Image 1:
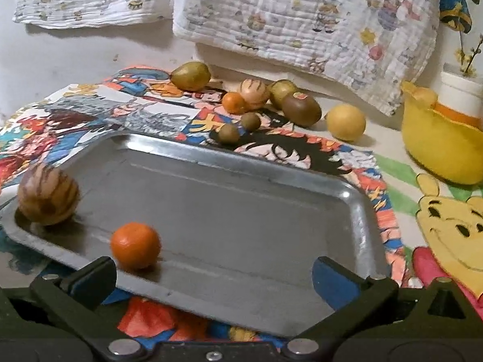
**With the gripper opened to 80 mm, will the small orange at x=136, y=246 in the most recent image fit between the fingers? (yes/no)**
Yes.

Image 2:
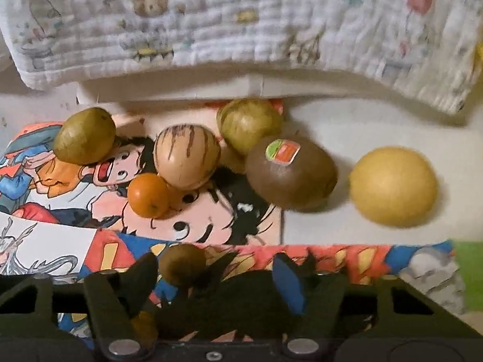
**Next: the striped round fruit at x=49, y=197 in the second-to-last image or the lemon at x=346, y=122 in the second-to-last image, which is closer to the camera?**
Measured from the camera, the closer of the striped round fruit at x=49, y=197 in the second-to-last image and the lemon at x=346, y=122 in the second-to-last image is the striped round fruit.

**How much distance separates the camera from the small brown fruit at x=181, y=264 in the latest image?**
The z-distance from the camera to the small brown fruit at x=181, y=264 in the latest image is 179 mm.

